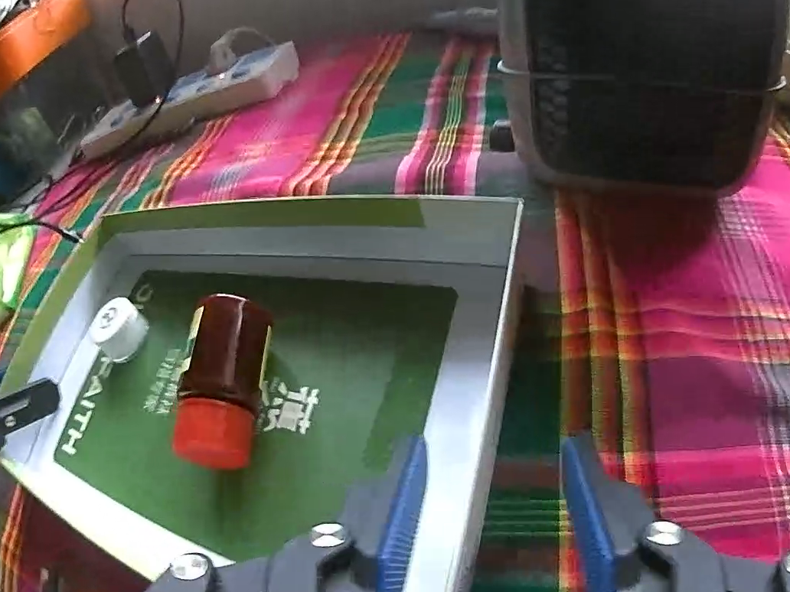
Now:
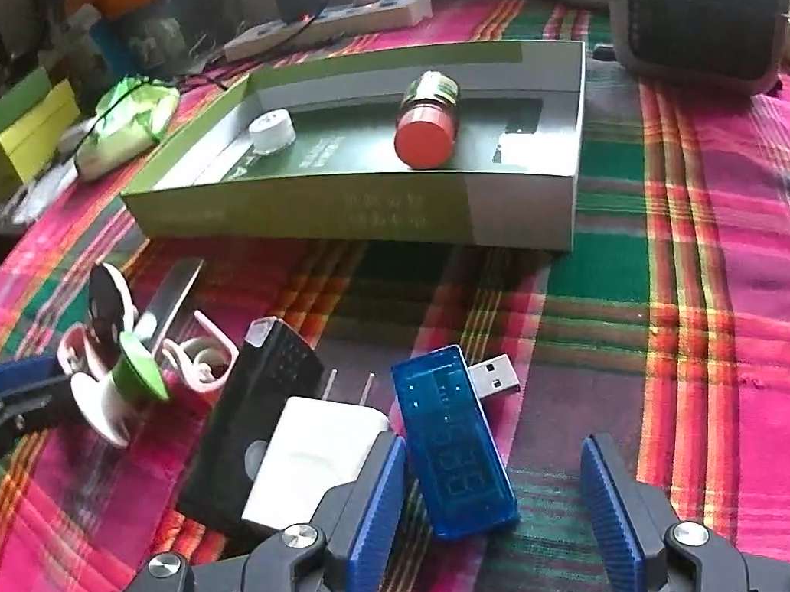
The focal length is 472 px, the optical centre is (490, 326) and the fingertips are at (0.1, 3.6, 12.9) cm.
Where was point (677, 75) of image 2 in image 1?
[611, 187]
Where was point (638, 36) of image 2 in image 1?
[552, 137]
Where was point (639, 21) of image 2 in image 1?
[553, 116]
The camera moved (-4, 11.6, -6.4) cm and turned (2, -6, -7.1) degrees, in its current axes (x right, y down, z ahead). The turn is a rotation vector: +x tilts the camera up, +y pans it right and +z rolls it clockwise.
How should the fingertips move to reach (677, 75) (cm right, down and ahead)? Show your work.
Match in image 1: (611, 187)
Lens distortion: too large to triangulate
Depth ≈ 25.6 cm
Right of the camera ≈ 12.1 cm
Down from the camera ≈ -16.3 cm
From the fingertips = (right, down, depth) - fingertips = (12.1, -16.3, 25.6) - (0.1, 3.6, 12.9) = (12.0, -19.9, 12.7) cm
Between the fingers? no
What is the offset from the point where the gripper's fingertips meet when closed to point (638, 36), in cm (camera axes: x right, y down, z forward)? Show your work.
Match in image 1: (552, 137)
Lens distortion: too large to triangulate
Depth ≈ 24.5 cm
Right of the camera ≈ 9.4 cm
Down from the camera ≈ -18.3 cm
From the fingertips = (right, down, depth) - fingertips = (9.4, -18.3, 24.5) - (0.1, 3.6, 12.9) = (9.3, -21.9, 11.6) cm
Between the fingers? no
